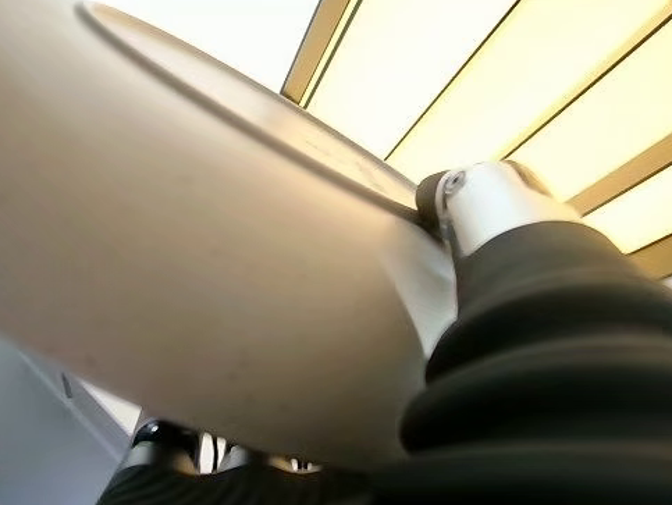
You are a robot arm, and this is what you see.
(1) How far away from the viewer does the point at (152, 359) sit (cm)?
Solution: 6.6 centimeters
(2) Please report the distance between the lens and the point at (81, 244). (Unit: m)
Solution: 0.064 meters
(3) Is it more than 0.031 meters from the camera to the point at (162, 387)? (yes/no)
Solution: yes
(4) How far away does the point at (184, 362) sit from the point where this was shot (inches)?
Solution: 2.6 inches
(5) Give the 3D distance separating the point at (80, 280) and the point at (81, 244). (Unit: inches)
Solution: 0.2 inches
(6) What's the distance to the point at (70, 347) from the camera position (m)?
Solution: 0.063 meters
